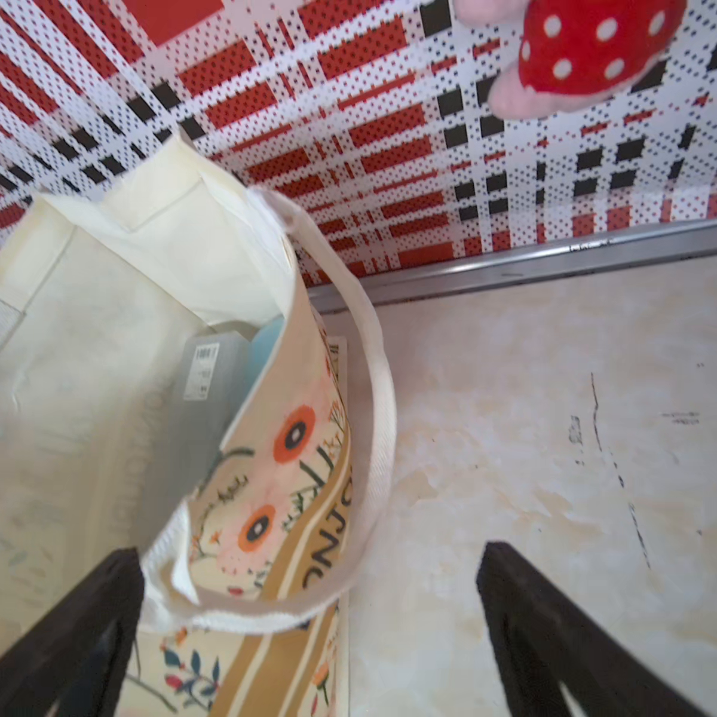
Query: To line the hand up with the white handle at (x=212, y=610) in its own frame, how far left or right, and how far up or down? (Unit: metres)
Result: Left 0.034 metres, then down 0.052 metres
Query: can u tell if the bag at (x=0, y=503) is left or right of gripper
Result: Left
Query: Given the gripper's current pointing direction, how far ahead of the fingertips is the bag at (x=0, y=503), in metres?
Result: About 0.147 metres
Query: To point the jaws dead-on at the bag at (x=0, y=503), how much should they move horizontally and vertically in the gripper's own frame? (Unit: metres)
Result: Left 0.219 metres, then down 0.130 metres
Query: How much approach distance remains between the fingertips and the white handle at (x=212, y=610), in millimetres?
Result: About 27 millimetres
